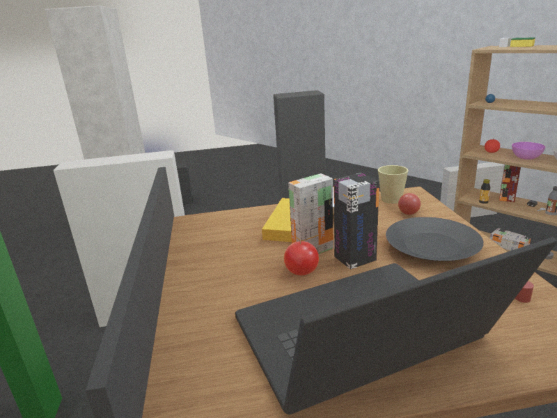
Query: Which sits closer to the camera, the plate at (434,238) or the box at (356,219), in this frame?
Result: box
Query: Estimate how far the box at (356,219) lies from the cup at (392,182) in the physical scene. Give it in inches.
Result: 13.8
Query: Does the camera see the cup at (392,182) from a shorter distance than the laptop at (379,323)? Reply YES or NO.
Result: NO.
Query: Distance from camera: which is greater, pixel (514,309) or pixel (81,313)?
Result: pixel (81,313)
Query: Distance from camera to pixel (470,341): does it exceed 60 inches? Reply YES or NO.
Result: NO.
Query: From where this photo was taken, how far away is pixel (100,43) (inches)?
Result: 102.3
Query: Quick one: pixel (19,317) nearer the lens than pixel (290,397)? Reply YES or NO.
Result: NO.
